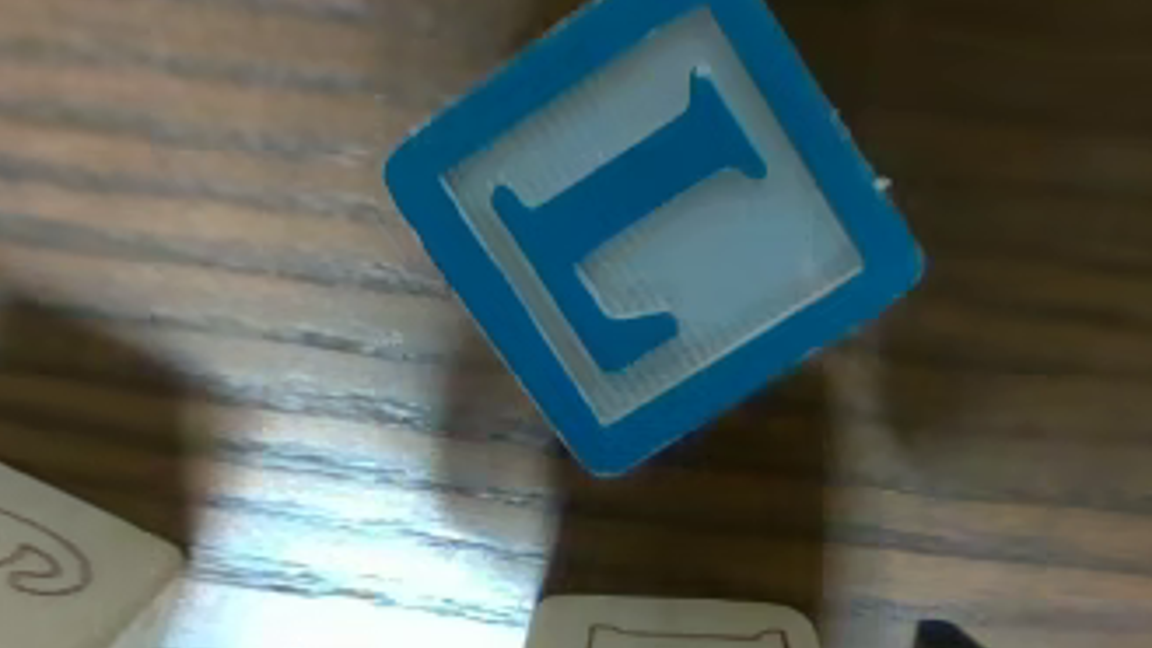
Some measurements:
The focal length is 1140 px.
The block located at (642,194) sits 8.2 cm from the camera.
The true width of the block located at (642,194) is 3.0 cm.
